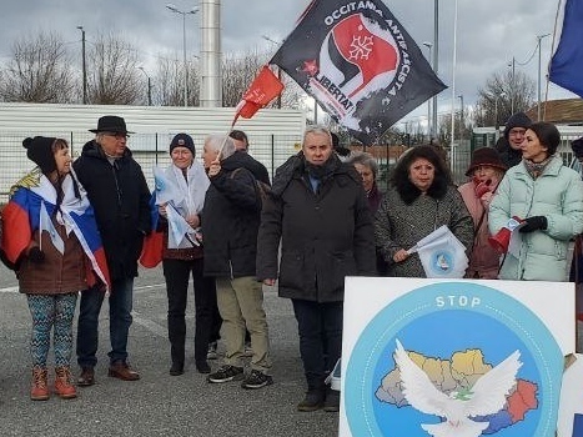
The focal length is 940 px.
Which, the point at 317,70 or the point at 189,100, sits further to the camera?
the point at 189,100

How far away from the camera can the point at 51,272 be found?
22.4 ft

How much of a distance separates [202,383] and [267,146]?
2769 cm

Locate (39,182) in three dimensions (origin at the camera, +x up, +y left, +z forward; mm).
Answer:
(259, 1764, 6830)

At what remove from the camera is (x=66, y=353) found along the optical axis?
699 cm

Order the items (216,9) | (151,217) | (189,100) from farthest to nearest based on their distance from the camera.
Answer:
(189,100)
(216,9)
(151,217)

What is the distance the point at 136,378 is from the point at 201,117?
26931 mm

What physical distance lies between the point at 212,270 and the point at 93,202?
1023mm

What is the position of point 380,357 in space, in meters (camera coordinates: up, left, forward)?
(-0.66, -0.43, 4.49)

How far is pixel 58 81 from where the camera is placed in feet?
177

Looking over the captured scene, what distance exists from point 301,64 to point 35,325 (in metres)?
2.96

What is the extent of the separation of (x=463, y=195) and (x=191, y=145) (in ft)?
7.29

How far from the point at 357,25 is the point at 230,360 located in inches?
117

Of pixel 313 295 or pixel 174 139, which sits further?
pixel 174 139

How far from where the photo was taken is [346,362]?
4523 millimetres

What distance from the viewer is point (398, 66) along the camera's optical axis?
7841mm

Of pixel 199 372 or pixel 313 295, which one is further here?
pixel 199 372

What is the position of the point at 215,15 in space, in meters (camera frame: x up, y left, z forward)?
(8.00, 2.95, 37.09)

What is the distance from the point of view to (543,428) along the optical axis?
421cm

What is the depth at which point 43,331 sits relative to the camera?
22.9 feet

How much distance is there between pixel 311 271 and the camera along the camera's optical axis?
628 centimetres

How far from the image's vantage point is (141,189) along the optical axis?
294 inches

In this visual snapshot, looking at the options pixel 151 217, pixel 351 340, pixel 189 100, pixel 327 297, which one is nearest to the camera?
pixel 351 340
